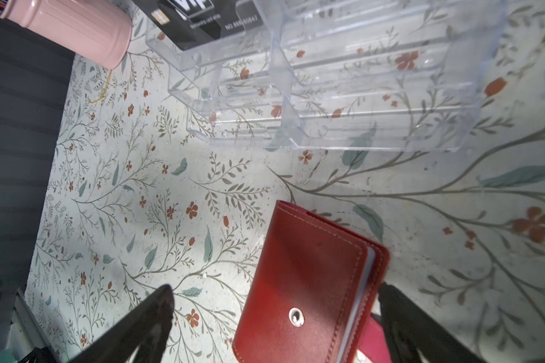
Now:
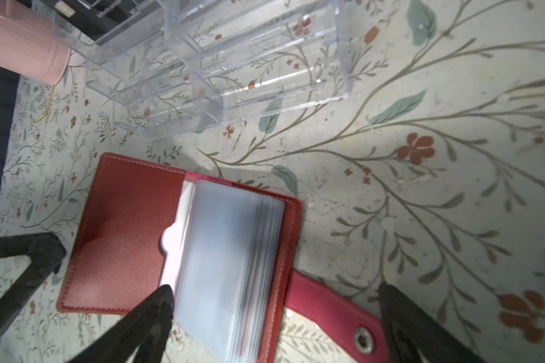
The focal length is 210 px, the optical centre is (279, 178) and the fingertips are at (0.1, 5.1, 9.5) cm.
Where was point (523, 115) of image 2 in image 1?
out of view
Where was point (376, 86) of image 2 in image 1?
[494, 145]
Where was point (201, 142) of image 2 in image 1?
[273, 160]
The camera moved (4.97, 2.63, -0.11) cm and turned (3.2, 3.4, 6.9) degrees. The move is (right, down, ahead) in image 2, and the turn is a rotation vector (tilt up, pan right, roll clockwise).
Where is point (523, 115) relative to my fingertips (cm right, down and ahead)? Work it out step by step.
Same point in image 1: out of view, so can't triangulate
Depth ≈ 9.1 cm
Right of the camera ≈ 10.7 cm
Down from the camera ≈ -2.6 cm
From the fingertips = (right, down, depth) − fingertips = (10.7, -2.6, 9.1) − (0.1, 5.1, 9.5) = (10.6, -7.7, -0.4) cm
Would the fingertips close on that exact spot? no
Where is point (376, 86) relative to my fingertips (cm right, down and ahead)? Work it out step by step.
Same point in image 1: (494, 145)
Lens distortion: small
Corrected for the turn = (494, 145) rotated by (-3.2, -3.4, -6.9) degrees = (464, 135)
Shift in x = 464 − 376 = 88 px
Pixels from centre = 464 − 279 = 185 px
Depth = (focal length × move right − pixels from centre × move ahead) / shift = (210 × 4.97 − 185 × (-0.11)) / 88 = (1043.7 − (-20.35)) / 88 = 1064.05 / 88 = 12.1 cm
Right of the camera ≈ 5.6 cm
Down from the camera ≈ -5.0 cm
From the fingertips = (right, down, depth) − fingertips = (5.6, -5.0, 12.1) − (0.1, 5.1, 9.5) = (5.5, -10.1, 2.6) cm
Would the fingertips close on that exact spot? no
